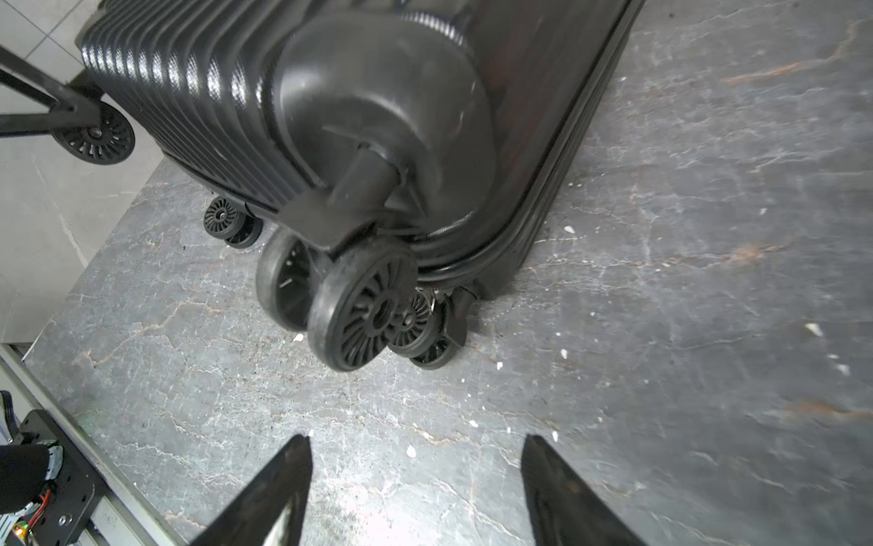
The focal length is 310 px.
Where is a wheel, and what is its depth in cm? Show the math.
Location: (368, 285)
Edge pixels: (333, 368), (388, 237)
Apparent size = sqrt((388 - 333)^2 + (368 - 237)^2) = 142 px
Physical size ≈ 4.7 cm
Depth = focal length * physical size / apparent size = 310 * 4.7 / 142 = 10.3 cm
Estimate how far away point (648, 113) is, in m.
0.300
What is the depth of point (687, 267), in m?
0.239
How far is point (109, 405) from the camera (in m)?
0.376
